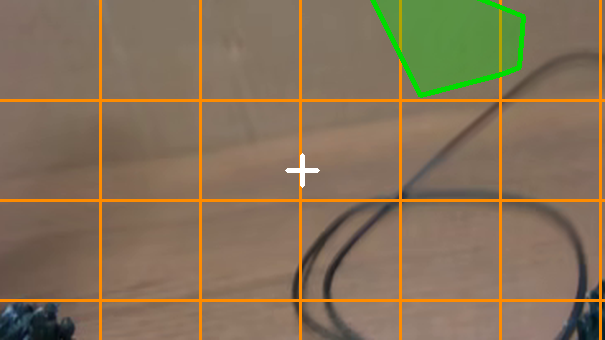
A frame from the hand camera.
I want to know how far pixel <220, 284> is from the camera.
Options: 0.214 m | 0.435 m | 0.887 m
0.435 m
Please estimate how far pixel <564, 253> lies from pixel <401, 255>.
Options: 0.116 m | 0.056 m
0.116 m
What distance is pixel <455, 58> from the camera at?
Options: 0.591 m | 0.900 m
0.591 m
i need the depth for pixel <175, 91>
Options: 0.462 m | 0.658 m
0.658 m
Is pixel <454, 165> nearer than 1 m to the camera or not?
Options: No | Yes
Yes
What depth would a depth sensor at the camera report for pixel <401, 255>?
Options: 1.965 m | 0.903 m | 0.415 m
0.415 m
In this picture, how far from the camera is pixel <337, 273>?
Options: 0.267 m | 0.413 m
0.413 m
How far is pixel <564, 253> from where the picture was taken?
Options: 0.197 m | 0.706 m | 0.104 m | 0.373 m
0.373 m
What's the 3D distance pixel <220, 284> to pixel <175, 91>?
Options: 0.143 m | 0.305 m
0.305 m
